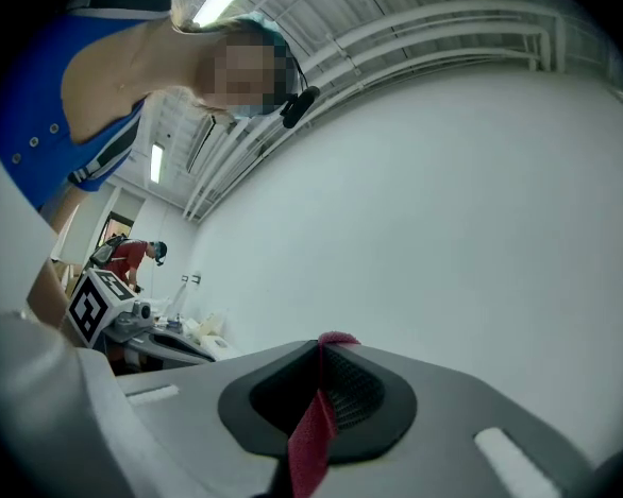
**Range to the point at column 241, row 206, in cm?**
172 centimetres

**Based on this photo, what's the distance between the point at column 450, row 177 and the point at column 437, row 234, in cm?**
25 centimetres

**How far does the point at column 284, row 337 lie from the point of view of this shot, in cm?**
66 centimetres

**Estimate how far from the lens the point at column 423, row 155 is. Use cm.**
56 centimetres

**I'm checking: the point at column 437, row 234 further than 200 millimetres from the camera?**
yep

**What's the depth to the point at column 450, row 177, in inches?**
18 inches

